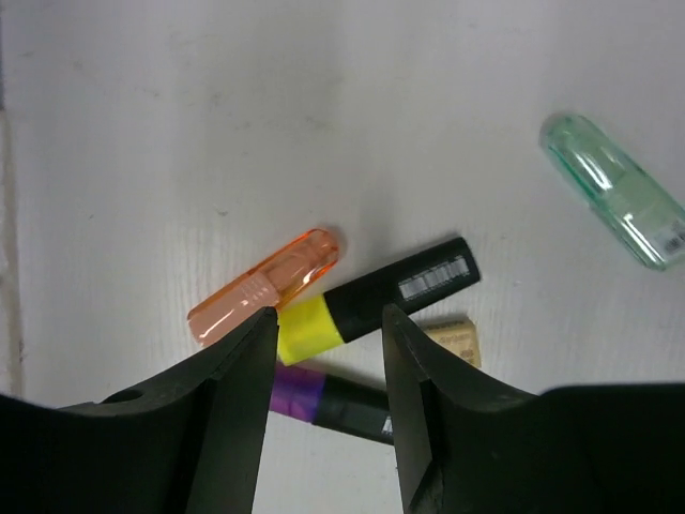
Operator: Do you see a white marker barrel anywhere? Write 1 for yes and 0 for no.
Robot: 0
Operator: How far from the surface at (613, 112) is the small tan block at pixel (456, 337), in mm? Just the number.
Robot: 127
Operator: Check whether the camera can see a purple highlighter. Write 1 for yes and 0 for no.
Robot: 1
